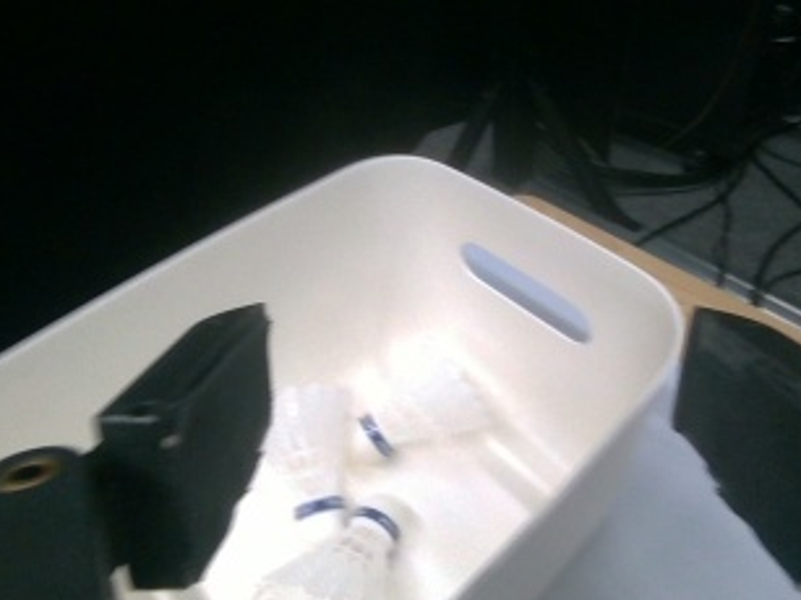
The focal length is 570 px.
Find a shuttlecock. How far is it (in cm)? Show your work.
Position in the image: (311, 410)
Opposite edges: (302, 524), (310, 386)
Size in the image = √((310 − 302)² + (524 − 386)²) = 138 px
Physical size ≈ 7.1 cm
Distance from the camera = focal length × physical size ÷ size in the image = 570 × 7.1 ÷ 138 = 29.3 cm
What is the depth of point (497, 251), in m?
0.28
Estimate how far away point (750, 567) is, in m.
0.28
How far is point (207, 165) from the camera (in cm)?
113.7
